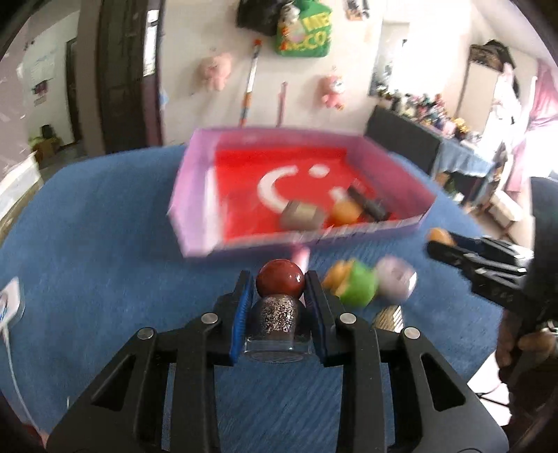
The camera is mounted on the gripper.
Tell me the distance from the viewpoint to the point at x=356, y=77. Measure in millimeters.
1198 mm
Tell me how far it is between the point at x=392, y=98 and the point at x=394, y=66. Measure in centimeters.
30.8 cm
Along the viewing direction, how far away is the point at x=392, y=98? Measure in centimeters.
125.9 cm
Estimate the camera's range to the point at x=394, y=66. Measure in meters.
1.161 m
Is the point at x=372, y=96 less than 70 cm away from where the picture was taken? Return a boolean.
false
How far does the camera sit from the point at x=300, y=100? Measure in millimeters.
1237 mm
